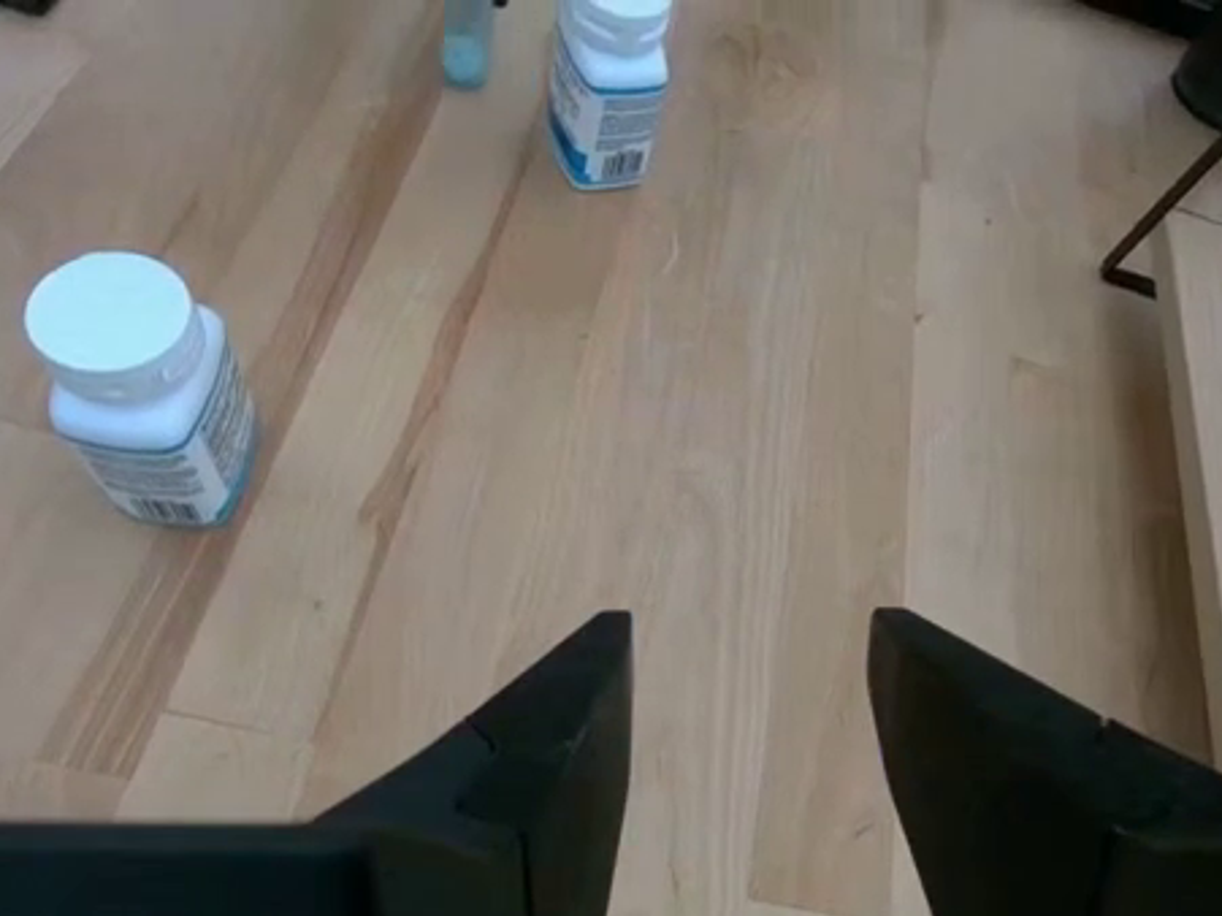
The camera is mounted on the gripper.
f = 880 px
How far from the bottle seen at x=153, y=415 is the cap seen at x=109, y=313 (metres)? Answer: ~0.028 m
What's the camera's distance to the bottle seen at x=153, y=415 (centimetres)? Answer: ~23.6 cm
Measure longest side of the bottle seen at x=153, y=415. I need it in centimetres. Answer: ~8.9 cm
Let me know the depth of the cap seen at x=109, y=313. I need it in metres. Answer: ~0.226 m
